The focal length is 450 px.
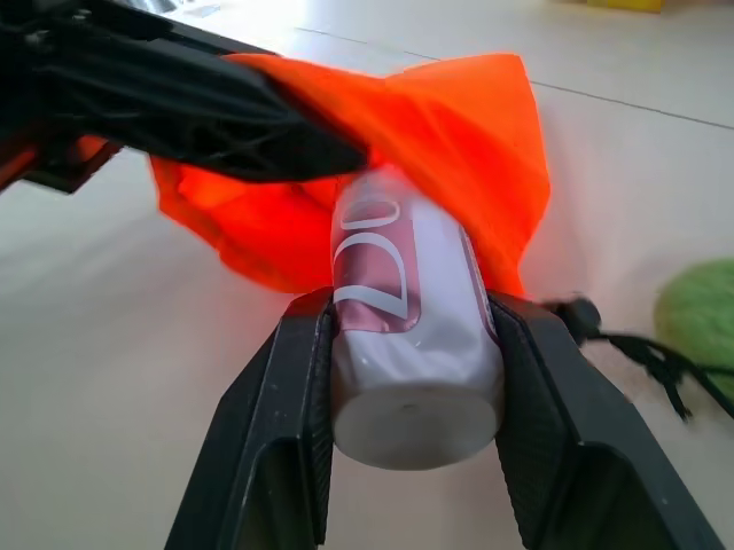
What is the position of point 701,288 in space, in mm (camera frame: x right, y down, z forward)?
(102, 3, 136)

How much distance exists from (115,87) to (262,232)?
0.07 meters

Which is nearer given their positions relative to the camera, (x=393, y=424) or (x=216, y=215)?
(x=393, y=424)

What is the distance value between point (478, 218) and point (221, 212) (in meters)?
0.09

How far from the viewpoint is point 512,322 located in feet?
0.25

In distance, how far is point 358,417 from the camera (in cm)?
7.2

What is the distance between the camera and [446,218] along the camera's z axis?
0.09 meters

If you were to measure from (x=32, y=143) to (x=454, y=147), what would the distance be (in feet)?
0.34

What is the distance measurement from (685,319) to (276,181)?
0.409 feet

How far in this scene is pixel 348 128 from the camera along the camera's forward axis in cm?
10.8

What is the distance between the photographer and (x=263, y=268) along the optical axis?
0.527ft

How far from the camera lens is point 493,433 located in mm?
76

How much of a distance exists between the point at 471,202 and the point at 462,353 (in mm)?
43

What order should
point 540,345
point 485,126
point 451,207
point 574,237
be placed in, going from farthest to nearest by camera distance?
point 574,237
point 485,126
point 451,207
point 540,345

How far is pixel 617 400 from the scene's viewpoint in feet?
0.20

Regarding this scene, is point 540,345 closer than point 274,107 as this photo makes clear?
Yes

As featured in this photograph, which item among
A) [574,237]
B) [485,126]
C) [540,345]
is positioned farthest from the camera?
[574,237]

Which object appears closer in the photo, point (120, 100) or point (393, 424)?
point (393, 424)

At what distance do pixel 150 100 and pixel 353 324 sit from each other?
68mm

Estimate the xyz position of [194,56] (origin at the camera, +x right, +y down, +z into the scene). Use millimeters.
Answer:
(-37, -48, 98)

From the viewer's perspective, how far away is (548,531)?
0.07 metres

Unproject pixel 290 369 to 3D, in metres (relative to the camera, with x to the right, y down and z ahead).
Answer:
(-0.010, 0.013, 0.066)

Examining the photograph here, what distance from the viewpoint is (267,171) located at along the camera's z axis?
0.11 meters
